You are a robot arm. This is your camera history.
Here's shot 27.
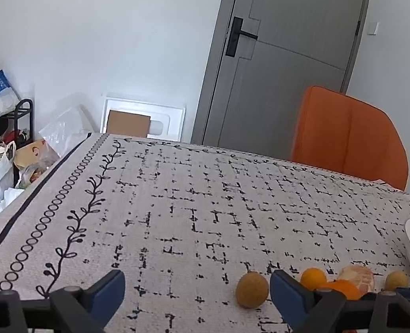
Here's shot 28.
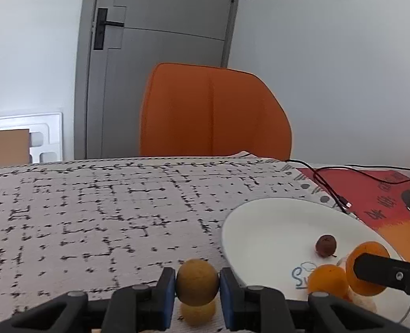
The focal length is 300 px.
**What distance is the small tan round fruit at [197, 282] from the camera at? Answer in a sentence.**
The small tan round fruit at [197, 282] is at a depth of 0.4 ft.

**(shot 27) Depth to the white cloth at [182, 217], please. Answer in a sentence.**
The range from the camera to the white cloth at [182, 217] is 1.0 ft.

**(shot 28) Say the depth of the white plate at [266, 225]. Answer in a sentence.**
The white plate at [266, 225] appears at a camera distance of 1.0 ft.

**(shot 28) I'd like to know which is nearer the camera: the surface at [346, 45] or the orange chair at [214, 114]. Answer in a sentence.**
Of the orange chair at [214, 114] and the surface at [346, 45], the one nearer the lens is the orange chair at [214, 114].

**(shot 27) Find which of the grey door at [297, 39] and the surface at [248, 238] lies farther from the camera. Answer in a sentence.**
Looking at the grey door at [297, 39] and the surface at [248, 238], the one further back is the grey door at [297, 39].

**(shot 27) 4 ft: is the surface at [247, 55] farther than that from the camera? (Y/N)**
Y

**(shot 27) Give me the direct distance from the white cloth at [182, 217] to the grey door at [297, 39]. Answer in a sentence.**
A straight line from the white cloth at [182, 217] to the grey door at [297, 39] would be 5.3 ft long.

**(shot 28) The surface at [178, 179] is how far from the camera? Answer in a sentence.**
The z-distance from the camera to the surface at [178, 179] is 1.4 ft.

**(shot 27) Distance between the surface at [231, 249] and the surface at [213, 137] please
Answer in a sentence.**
The distance of the surface at [231, 249] from the surface at [213, 137] is about 5.0 ft.

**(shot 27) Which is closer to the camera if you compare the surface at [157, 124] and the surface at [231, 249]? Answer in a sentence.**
Between the surface at [157, 124] and the surface at [231, 249], the lens is nearest to the surface at [231, 249].

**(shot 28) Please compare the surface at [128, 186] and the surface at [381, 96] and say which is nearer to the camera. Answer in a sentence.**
In the depth comparison of the surface at [128, 186] and the surface at [381, 96], the closer one is the surface at [128, 186].

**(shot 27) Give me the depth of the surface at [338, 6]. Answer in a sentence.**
The surface at [338, 6] sits 4.9 ft from the camera.

